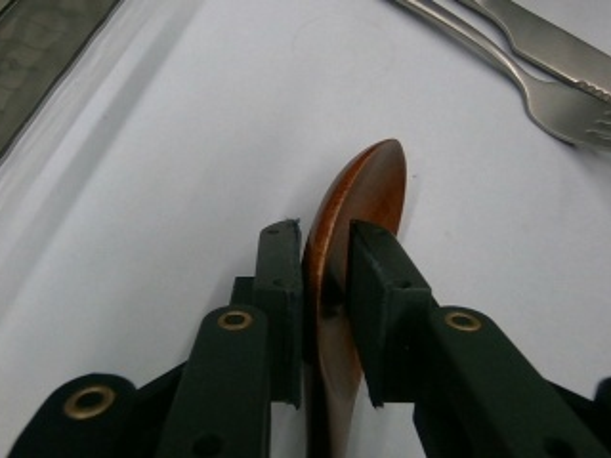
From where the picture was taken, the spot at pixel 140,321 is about 11.6 cm away.
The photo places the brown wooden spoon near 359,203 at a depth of 9.9 cm.
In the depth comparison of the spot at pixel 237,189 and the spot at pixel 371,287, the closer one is the spot at pixel 371,287.
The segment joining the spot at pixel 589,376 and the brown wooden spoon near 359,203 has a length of 8.1 cm.
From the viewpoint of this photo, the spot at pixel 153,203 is 13.1 cm away.
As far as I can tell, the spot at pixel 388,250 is 8.5 cm from the camera.
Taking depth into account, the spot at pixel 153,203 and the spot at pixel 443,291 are 9.4 cm apart.
